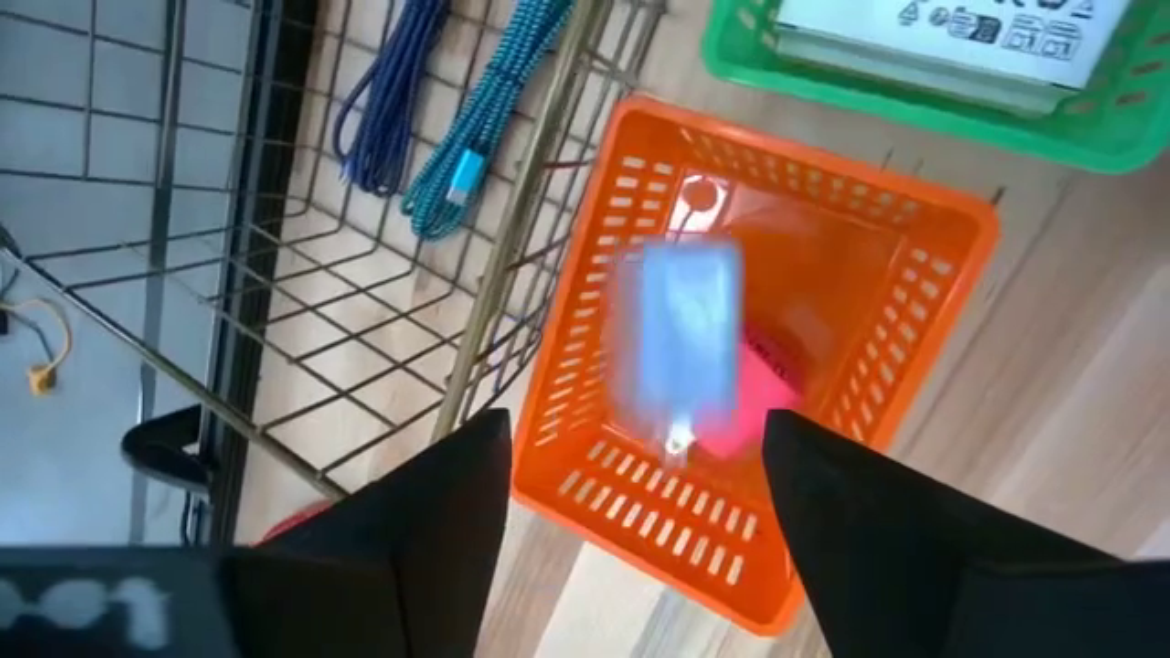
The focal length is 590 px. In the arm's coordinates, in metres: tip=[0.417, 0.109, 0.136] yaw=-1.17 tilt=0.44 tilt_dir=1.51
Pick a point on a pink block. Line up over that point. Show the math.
Pink block: pixel (765, 393)
Where the gripper would land: (747, 337)
Offset right in the image ≈ 0.007 m
Offset up in the image ≈ -0.022 m
Image right, in the arm's axes = (cos(yaw), sin(yaw)) = (cos(-1.17), sin(-1.17)) = (0.390, -0.921)
Image up, in the arm's axes = (-sin(yaw), cos(yaw)) = (0.921, 0.390)
Move = offset right × image right + offset up × image up = 0.007 × (0.390, -0.921) + (-0.022) × (0.921, 0.390) = (-0.018, -0.015) m
Target = tip + move = (0.417, 0.109) + (-0.018, -0.015) = (0.399, 0.094) m
Length of the move = √((-0.018)² + (-0.015)²) = 0.023 m
Lined up already (within 0.02 m)? 0.023 ≥ 0.02, so no
